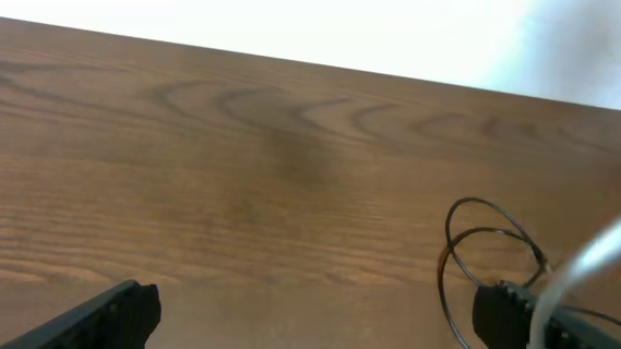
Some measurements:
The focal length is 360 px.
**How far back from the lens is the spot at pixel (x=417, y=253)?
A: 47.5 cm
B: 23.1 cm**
A

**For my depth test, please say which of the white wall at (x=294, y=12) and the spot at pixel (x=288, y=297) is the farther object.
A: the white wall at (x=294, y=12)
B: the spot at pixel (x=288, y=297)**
A

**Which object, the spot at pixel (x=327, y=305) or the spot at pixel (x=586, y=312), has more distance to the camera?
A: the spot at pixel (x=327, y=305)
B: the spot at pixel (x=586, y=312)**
B

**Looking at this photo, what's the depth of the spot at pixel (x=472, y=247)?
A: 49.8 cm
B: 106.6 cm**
A

